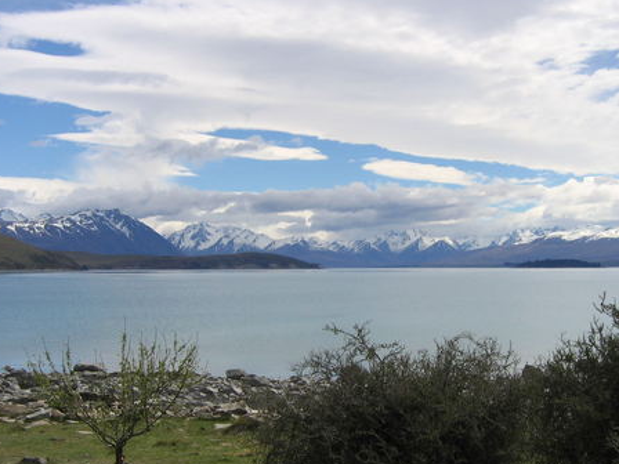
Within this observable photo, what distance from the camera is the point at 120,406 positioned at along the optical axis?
20902 mm

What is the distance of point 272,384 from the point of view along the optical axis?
40.2 m

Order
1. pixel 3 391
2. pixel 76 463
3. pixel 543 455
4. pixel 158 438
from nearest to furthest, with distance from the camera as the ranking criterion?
pixel 543 455 → pixel 76 463 → pixel 158 438 → pixel 3 391

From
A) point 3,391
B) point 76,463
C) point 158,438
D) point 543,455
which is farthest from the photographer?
point 3,391

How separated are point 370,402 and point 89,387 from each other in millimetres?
20880

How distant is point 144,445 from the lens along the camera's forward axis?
25562 mm

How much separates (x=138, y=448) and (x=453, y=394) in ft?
37.2

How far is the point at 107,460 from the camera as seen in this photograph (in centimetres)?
2227

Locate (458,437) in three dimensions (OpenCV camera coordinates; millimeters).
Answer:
(3150, 4360, 17336)

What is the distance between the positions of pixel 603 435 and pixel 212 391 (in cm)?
2403

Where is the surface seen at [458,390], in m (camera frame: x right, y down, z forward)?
(3.27, 3.49, 18.05)

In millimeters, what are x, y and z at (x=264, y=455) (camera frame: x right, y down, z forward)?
(-1016, 5069, 18732)

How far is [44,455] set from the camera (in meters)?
23.3

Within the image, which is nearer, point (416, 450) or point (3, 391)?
point (416, 450)

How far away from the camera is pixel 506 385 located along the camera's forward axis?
59.0 ft

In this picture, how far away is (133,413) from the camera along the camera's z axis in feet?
65.7

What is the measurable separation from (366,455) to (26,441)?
42.7 ft

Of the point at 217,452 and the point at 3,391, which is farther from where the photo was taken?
the point at 3,391

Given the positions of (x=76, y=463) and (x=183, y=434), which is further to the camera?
(x=183, y=434)

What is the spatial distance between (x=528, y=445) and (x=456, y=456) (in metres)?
1.53

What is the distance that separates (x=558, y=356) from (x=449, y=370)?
2461 millimetres

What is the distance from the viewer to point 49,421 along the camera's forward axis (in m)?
29.4

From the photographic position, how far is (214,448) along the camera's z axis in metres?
25.2
